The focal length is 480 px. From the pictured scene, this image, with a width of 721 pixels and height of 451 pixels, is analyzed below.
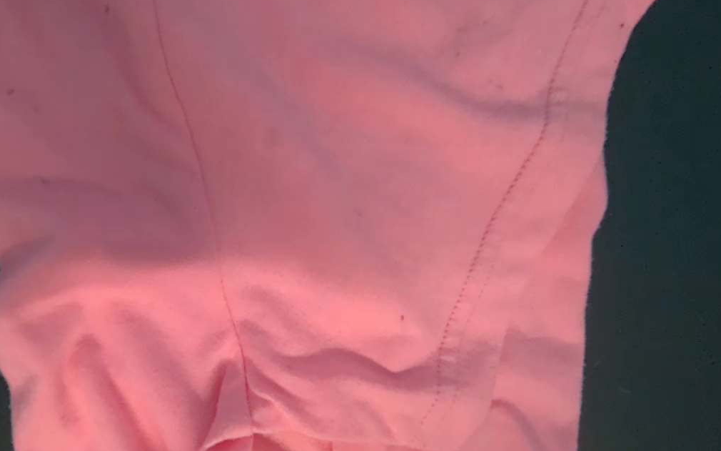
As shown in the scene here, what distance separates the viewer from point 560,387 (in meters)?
0.209

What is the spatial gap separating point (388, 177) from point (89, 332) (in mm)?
108

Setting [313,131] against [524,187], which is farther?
[524,187]

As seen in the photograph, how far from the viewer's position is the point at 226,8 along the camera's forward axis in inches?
5.67

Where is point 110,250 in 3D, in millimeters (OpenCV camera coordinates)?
(-77, 7, 135)

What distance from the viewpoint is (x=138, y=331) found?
141 millimetres

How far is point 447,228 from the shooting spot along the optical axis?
0.573 feet

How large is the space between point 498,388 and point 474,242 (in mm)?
57

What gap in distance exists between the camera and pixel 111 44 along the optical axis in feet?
0.445

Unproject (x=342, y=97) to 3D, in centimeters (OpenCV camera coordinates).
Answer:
(-0.7, -3.7, 15.8)

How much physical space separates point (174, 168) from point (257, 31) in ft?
0.151

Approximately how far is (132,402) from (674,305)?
0.212m

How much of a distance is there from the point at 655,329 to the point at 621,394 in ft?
0.090

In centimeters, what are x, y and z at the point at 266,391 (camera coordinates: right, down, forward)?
(-3.2, 5.2, 15.6)

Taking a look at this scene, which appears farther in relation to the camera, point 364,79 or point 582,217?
point 582,217

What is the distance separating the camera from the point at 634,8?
0.193 metres

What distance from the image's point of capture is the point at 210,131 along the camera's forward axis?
0.145m

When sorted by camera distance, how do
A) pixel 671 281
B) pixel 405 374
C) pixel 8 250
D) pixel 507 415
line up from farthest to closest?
pixel 671 281, pixel 507 415, pixel 405 374, pixel 8 250

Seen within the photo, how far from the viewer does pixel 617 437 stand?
0.222 meters

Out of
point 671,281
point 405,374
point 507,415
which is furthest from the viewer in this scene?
point 671,281

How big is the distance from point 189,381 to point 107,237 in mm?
52

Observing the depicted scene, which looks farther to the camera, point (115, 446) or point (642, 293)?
point (642, 293)

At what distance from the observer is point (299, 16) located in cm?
15.2
